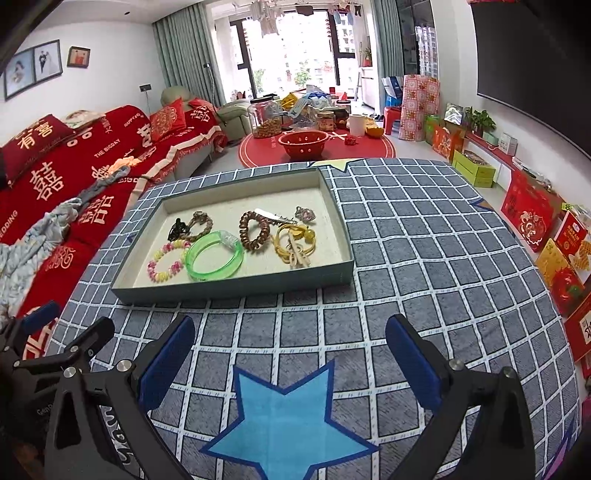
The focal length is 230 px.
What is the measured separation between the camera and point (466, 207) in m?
0.290

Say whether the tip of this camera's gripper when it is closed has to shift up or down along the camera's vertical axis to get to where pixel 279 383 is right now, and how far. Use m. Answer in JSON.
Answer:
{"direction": "down", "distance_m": 0.071}

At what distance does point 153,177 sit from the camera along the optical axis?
1.082m

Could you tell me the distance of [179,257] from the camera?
0.287 metres

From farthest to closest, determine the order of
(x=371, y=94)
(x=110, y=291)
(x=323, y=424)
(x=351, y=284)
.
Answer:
(x=371, y=94), (x=110, y=291), (x=351, y=284), (x=323, y=424)

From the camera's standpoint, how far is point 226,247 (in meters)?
0.289

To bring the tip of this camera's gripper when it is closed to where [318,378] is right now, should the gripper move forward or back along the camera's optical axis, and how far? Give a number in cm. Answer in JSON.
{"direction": "forward", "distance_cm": 3.5}

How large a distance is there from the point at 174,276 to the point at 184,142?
1.614 metres

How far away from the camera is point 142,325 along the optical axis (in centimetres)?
21.9

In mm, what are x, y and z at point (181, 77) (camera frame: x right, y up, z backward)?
(-1557, 2534, -2282)

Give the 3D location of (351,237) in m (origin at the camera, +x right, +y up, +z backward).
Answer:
(0.078, 0.019, -0.276)

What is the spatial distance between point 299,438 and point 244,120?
8.636ft

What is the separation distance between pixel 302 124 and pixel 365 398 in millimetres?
1173

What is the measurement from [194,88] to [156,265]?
11.215ft

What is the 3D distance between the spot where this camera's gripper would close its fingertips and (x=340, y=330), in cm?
8.4

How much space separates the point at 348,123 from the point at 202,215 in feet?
3.114

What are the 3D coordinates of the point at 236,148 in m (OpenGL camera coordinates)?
(-0.600, 1.177, -2.344)

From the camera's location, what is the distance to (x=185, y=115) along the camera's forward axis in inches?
68.21

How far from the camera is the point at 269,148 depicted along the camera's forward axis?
91.0 centimetres

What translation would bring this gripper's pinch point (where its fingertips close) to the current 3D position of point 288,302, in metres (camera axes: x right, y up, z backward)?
(-0.002, -0.013, -0.093)

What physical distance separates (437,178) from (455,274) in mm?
249

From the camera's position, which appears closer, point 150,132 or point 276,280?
point 276,280

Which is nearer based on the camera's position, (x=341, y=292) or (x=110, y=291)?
(x=341, y=292)

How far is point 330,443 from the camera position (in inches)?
4.85

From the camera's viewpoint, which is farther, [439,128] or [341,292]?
[439,128]

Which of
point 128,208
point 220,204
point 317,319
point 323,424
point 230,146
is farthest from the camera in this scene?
point 230,146

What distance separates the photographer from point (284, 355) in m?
0.183
